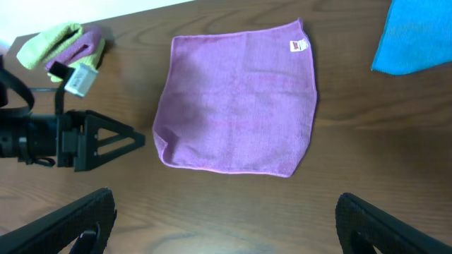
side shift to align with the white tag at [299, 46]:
134 millimetres right
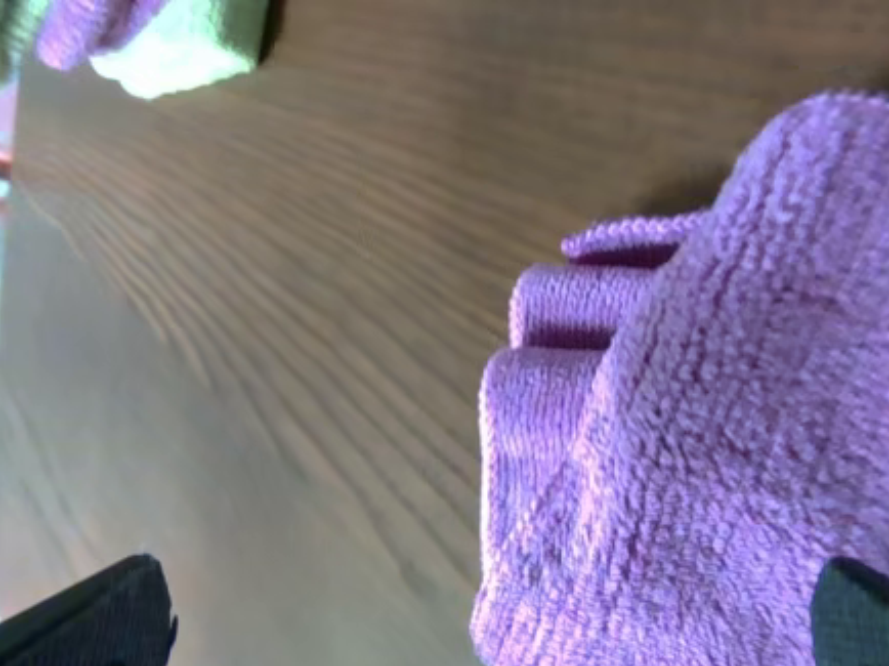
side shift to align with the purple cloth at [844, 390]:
65 millimetres right
